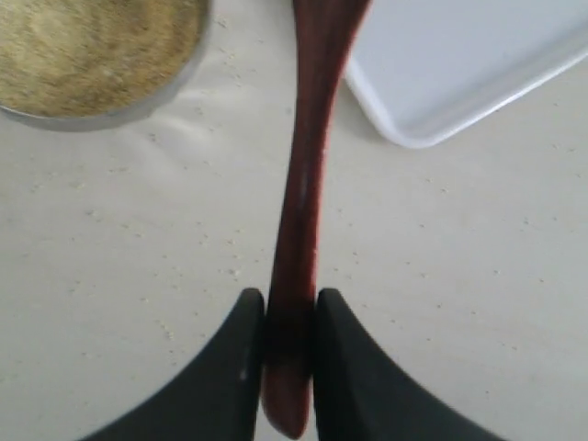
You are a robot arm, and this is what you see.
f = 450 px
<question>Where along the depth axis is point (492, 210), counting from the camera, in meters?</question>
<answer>0.315</answer>
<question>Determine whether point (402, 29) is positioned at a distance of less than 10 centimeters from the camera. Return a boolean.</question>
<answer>false</answer>
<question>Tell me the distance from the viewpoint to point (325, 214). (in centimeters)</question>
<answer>29.8</answer>
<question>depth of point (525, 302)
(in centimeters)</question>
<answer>30.5</answer>
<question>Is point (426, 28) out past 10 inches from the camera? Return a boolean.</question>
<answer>true</answer>
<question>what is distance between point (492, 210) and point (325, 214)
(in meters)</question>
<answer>0.118</answer>
